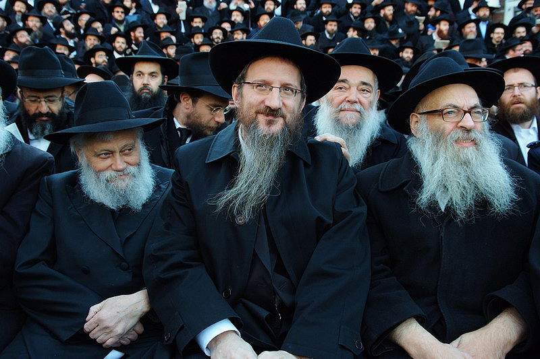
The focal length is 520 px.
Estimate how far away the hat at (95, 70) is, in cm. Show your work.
Opposite edges: (76, 71), (111, 73)
Physical size ~ 29.9 cm
Apparent size = sqrt((111 - 76)**2 + (73 - 71)**2) = 35 px
Depth = focal length * physical size / apparent size = 520 * 29.9 / 35 = 444.2 cm
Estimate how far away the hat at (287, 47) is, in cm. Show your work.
Opposite edges: (209, 53), (341, 70)
Physical size ~ 34.2 cm
Apparent size = sqrt((341 - 209)**2 + (70 - 53)**2) = 133 px
Depth = focal length * physical size / apparent size = 520 * 34.2 / 133 = 133.7 cm
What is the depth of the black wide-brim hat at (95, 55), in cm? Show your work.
Opposite edges: (83, 58), (114, 58)
Physical size ~ 32.4 cm
Apparent size = 114 - 83 = 31 px
Depth = focal length * physical size / apparent size = 520 * 32.4 / 31 = 543.5 cm
